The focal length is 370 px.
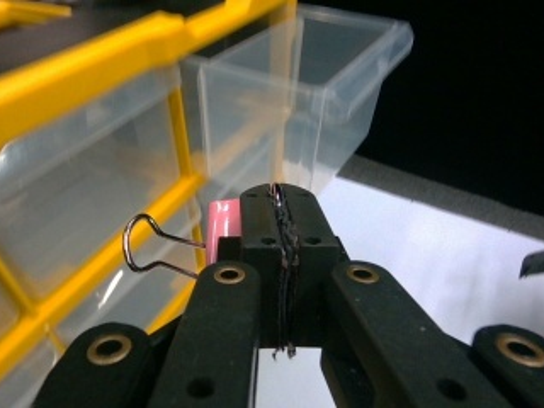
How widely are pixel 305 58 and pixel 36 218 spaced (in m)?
0.220

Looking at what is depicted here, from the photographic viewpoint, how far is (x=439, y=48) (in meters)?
1.146

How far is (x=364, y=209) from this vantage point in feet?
1.783

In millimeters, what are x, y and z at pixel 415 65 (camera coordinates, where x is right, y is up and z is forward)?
(450, 439, 1204)

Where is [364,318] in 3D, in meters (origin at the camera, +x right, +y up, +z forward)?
(0.015, -0.019, 0.063)

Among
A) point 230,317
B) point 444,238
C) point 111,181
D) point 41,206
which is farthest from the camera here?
point 444,238

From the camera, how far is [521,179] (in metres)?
1.281

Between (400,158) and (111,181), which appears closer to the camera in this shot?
(111,181)

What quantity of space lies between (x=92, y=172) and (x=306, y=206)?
0.121 meters

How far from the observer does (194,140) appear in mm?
228

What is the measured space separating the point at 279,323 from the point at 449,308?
40.8 centimetres

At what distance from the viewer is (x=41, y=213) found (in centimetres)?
15.3

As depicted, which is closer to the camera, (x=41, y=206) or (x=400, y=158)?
(x=41, y=206)

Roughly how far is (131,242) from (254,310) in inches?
6.39

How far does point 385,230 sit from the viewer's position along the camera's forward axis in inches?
20.28

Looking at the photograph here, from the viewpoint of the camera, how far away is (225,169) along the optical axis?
233 millimetres

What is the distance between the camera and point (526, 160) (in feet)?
4.046
